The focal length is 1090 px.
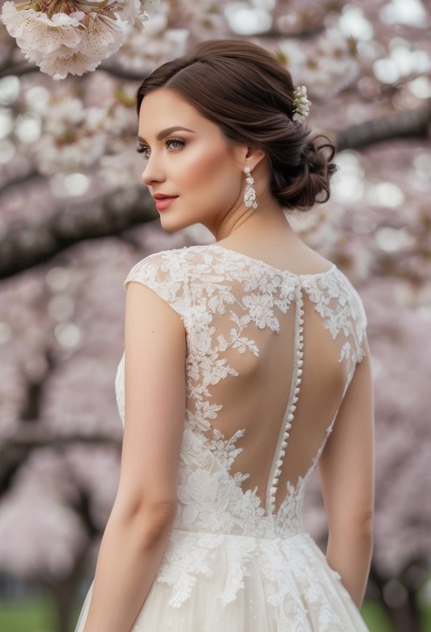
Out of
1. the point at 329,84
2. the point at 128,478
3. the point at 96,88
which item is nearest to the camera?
the point at 128,478

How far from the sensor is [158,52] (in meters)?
4.31

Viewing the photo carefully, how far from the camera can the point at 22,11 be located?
219 centimetres

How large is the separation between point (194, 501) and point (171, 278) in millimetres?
465

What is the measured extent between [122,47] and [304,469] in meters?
2.55

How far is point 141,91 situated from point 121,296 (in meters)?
9.89

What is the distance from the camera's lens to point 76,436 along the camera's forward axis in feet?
26.0

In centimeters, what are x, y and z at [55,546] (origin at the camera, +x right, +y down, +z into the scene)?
(-421, 608, 2848)

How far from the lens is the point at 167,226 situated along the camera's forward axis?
7.83 feet

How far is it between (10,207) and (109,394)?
4433 millimetres

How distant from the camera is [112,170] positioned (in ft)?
14.8

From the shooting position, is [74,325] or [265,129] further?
[74,325]

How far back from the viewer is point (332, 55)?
4522 millimetres

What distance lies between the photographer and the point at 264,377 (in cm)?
224

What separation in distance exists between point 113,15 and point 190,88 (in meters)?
0.23

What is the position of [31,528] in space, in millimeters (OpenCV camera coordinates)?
(-4792, 5546, 28151)

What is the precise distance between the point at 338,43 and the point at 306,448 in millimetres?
2581

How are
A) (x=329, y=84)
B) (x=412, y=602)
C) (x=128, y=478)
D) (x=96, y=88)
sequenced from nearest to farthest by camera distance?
(x=128, y=478)
(x=329, y=84)
(x=96, y=88)
(x=412, y=602)

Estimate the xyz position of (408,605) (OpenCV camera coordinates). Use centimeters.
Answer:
(382, 571, 2132)

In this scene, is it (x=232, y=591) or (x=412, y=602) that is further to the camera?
(x=412, y=602)

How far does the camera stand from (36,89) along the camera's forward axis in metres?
5.52

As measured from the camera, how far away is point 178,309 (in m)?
2.17

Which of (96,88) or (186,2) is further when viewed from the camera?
(96,88)
